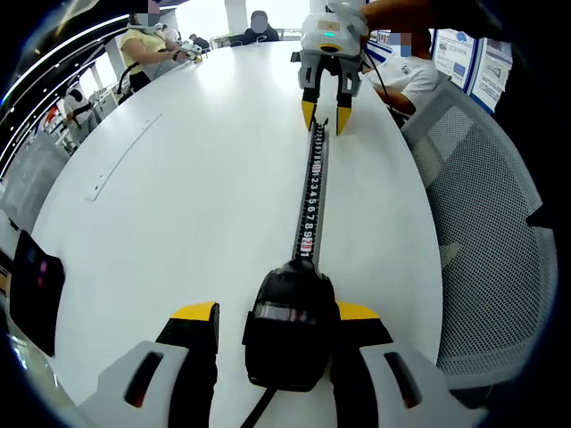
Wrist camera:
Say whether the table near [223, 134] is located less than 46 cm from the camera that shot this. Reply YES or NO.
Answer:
YES
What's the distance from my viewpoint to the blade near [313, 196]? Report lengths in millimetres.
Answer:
About 211 mm
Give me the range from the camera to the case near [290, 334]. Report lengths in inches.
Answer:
About 2.6 in
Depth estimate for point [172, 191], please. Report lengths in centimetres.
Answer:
About 23.7 cm
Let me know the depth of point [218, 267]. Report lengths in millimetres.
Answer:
About 180 mm
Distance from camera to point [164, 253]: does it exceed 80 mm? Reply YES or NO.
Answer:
YES
